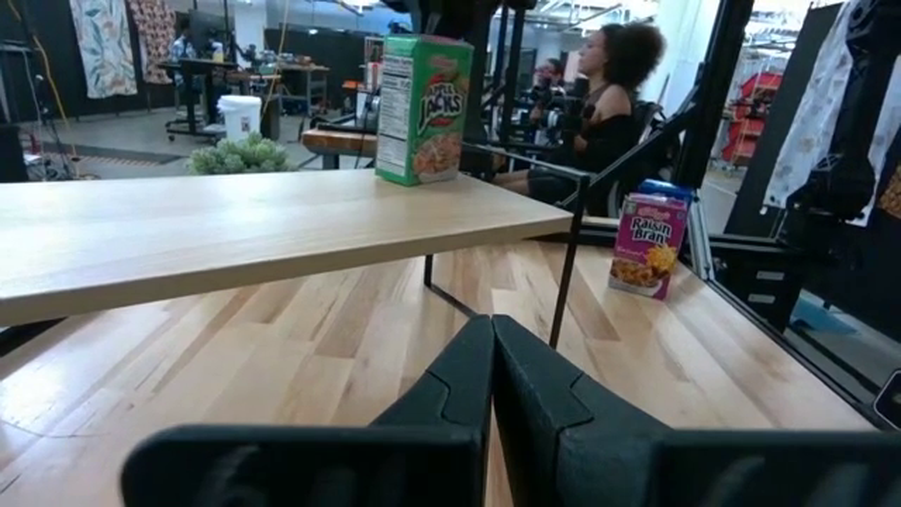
Query: hmm, the box at (427, 61)... left of my hand or right?
Result: Left
Query: What's the end-effector-frame vertical offset between the gripper's line and the box at (427, 61) (m)?
Result: 0.079 m up
Query: how far till the fingertips are even with the box at (427, 61)
I need it in m.
Result: 0.304 m
